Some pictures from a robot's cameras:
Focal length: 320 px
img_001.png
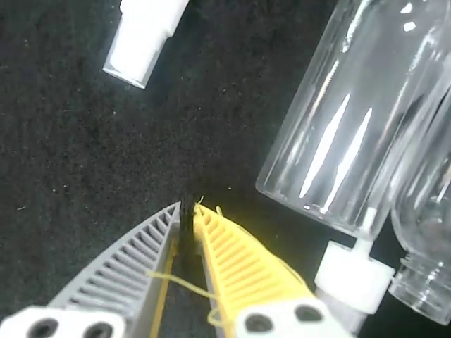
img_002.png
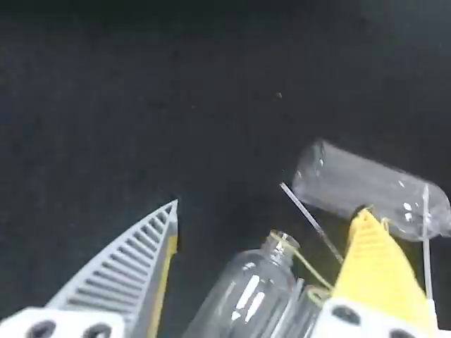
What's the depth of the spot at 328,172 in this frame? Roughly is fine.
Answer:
Roughly 19 cm
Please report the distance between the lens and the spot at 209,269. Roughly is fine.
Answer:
Roughly 20 cm
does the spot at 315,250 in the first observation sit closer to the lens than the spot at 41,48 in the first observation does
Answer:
Yes
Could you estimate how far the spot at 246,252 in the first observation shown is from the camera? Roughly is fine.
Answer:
Roughly 10 cm
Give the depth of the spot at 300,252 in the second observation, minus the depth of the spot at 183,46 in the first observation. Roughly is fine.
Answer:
7 cm
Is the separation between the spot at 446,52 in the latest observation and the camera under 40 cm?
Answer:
Yes
